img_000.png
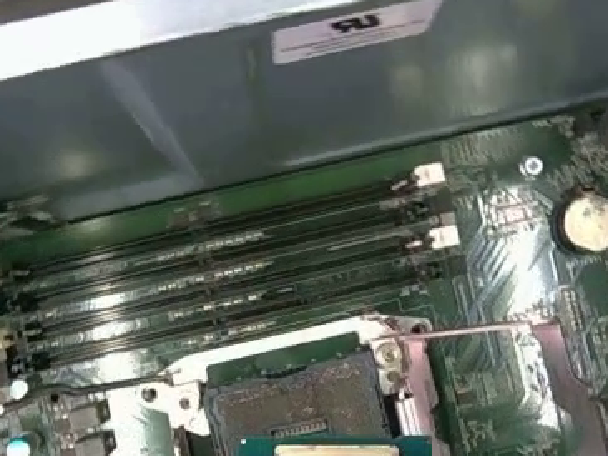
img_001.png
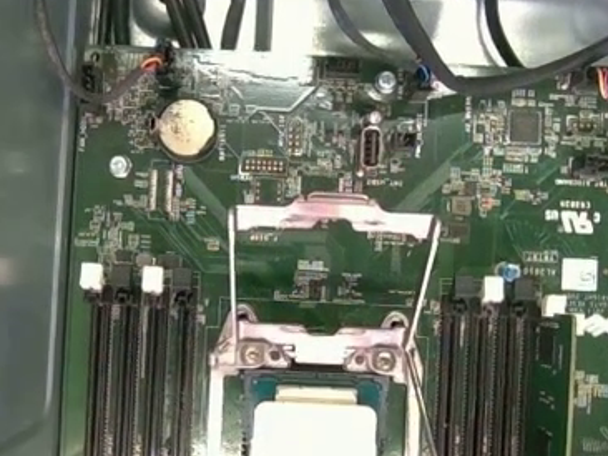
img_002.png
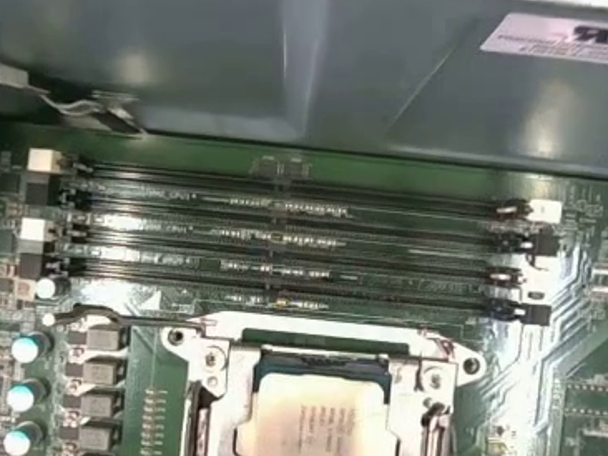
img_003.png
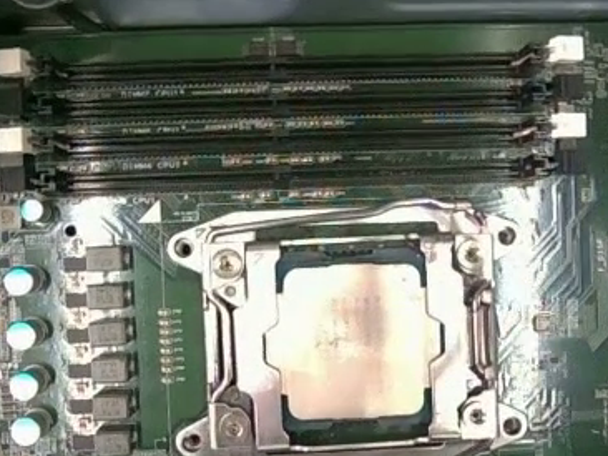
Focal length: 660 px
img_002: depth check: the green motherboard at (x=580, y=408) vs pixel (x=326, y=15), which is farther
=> green motherboard at (x=580, y=408)
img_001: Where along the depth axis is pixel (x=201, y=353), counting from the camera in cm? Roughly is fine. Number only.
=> 24
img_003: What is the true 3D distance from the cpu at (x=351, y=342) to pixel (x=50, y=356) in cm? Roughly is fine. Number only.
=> 9
